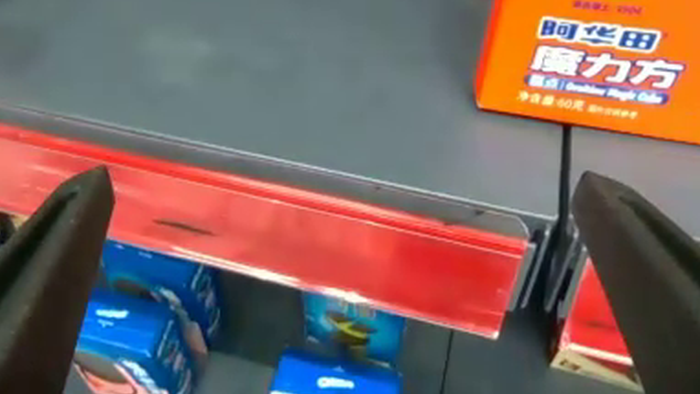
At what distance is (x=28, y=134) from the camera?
24.1cm

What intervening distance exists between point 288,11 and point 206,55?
0.05m

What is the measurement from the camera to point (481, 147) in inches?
9.45

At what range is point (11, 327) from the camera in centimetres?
7.7

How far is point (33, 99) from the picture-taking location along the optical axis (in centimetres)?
24.9

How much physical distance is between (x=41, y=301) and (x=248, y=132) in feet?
0.54

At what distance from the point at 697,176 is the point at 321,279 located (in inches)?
5.85

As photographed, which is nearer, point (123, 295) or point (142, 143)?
point (142, 143)

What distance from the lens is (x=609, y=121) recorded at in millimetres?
244

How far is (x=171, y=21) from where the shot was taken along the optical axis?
289 millimetres

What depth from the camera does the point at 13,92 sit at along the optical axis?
0.825 ft

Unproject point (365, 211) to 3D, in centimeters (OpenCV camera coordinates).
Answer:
(0.5, 0.5, 22.0)

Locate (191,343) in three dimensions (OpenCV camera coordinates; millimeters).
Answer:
(-162, 149, 597)

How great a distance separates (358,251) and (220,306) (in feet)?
1.50

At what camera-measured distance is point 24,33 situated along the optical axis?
0.28m

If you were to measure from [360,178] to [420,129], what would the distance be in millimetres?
37

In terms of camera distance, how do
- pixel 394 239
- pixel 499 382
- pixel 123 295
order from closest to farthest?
pixel 394 239, pixel 123 295, pixel 499 382

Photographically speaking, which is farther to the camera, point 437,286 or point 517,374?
point 517,374

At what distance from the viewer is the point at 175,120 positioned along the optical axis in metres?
0.24

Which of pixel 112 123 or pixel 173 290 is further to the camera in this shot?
pixel 173 290

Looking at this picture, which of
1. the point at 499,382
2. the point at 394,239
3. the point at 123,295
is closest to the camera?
the point at 394,239

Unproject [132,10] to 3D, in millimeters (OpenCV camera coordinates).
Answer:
(-109, -94, 295)

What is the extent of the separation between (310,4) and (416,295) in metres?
0.16
